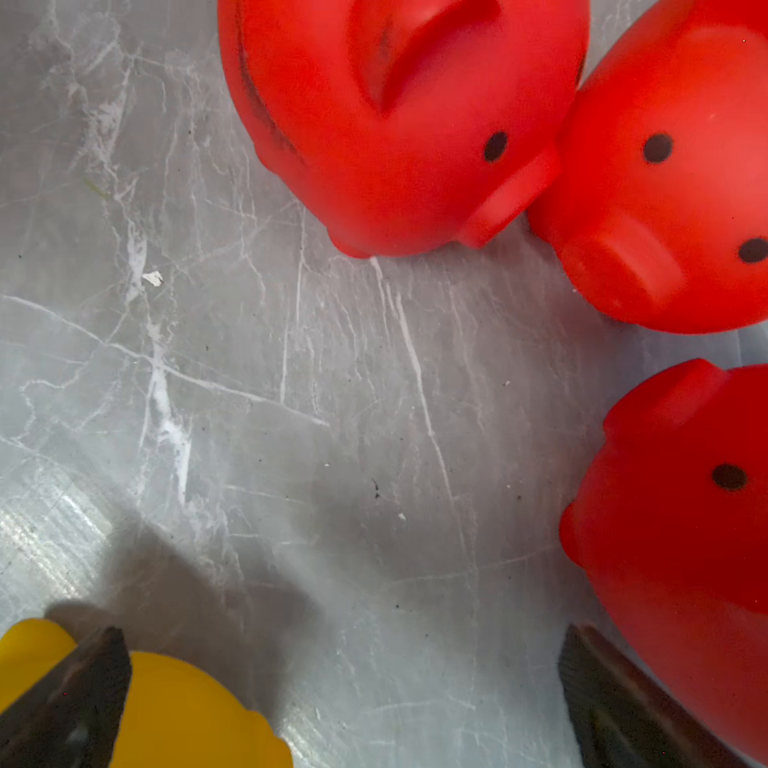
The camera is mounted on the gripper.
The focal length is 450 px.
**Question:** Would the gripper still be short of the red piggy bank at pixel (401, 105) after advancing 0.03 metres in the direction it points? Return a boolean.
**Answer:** True

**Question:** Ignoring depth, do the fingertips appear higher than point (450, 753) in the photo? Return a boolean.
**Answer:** True

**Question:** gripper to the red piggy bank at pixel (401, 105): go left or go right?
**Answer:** Right

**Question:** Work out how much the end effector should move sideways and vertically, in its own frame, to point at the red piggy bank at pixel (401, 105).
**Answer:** 0.013 metres to the right; 0.097 metres up

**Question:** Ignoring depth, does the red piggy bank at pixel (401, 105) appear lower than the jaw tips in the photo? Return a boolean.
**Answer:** False

